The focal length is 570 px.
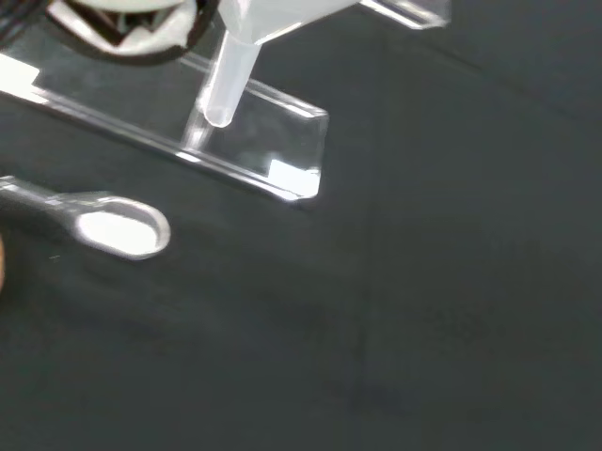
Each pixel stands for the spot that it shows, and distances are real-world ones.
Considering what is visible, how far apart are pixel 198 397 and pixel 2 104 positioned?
0.783 ft

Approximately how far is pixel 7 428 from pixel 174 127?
23.5cm

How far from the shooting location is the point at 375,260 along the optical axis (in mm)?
470

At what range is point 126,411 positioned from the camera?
13.44 inches

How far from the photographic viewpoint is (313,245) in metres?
0.451

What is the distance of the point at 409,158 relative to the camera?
0.542 m

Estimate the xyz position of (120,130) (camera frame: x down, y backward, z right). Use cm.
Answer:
(-7.1, -42.3, -13.4)

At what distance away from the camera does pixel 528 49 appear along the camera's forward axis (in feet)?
2.363

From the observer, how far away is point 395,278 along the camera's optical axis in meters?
0.471

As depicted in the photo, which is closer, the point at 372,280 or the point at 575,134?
the point at 372,280

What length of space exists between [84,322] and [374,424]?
0.207 metres

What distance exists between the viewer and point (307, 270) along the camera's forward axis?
1.438 feet

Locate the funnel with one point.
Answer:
[246, 46]

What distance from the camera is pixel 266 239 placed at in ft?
1.430

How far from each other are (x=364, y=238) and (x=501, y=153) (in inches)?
8.64

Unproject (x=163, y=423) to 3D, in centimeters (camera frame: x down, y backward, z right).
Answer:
(11.8, -34.7, -8.4)

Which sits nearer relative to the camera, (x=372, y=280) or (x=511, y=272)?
(x=372, y=280)
